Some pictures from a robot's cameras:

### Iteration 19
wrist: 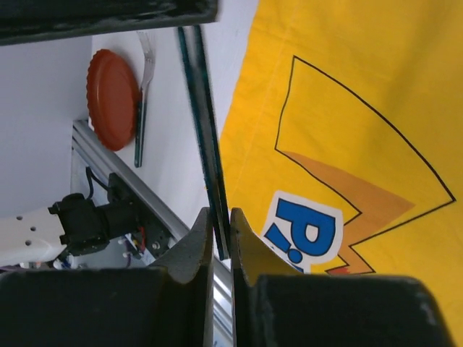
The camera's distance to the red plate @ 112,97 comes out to 512 mm.
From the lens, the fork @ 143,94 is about 436 mm away.
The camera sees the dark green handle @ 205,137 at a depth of 104 mm.
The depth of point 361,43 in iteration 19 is 220 mm.
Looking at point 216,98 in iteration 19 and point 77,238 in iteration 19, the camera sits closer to point 216,98 in iteration 19.

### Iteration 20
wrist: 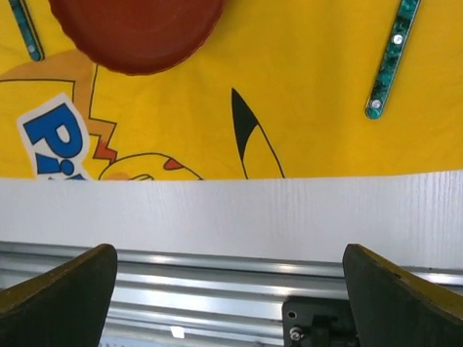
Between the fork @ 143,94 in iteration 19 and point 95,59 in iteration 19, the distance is 142 mm.
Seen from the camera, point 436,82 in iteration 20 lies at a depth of 273 mm.
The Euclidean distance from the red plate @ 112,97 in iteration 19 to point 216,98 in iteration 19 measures 270 mm.
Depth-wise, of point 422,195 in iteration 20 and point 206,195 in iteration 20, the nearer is point 422,195 in iteration 20.
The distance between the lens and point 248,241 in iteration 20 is 362 mm.
